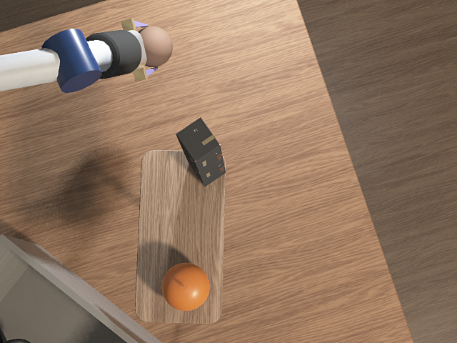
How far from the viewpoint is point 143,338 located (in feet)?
4.23

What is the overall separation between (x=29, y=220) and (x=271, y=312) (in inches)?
18.45

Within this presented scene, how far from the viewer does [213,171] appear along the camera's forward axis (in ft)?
3.67

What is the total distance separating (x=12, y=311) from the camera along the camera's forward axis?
142.8cm

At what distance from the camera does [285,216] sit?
144.5 cm

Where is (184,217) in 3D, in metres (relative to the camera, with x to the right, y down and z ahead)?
(-0.065, 0.068, 1.183)

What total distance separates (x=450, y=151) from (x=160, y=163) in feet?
4.03

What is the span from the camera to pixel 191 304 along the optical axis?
43.74 inches

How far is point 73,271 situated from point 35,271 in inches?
2.67

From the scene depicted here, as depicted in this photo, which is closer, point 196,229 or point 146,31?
point 196,229

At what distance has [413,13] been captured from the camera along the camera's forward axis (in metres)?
2.27

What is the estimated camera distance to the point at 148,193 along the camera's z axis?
119.1 cm

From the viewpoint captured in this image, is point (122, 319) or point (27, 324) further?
point (27, 324)

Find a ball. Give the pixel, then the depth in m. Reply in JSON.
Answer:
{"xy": [156, 46], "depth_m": 1.285}

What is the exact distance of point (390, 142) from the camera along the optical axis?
220.7cm

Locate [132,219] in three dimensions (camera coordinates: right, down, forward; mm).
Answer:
(-174, 86, 1452)

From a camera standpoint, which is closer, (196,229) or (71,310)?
(196,229)

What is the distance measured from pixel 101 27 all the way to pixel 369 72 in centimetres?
96.6
